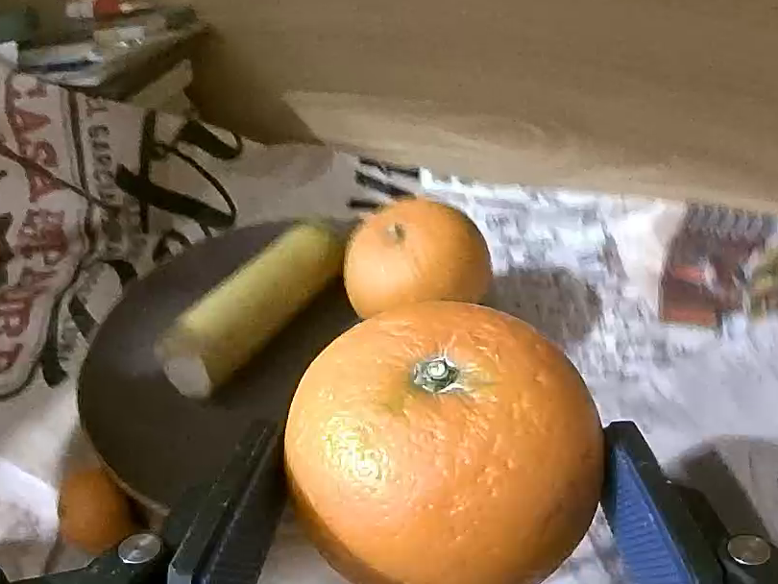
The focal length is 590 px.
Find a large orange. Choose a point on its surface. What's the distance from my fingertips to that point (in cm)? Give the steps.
Where the fingertips would meet: pixel (445, 450), depth: about 12.9 cm
Large orange: pixel (445, 453), depth: about 9.0 cm
Ahead = object depth - fingertip depth = 9.0 - 12.9 = -3.9 cm
Right of the fingertips: about 0.0 cm
Down from the fingertips: about -1.1 cm
Distance = sqrt(ahead^2 + right^2 + down^2) = sqrt((-3.9)^2 + 0.0^2 + (-1.1)^2) = 4.1 cm
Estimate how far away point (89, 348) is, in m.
0.25
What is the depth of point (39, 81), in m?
0.28
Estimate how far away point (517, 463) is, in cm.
9.0
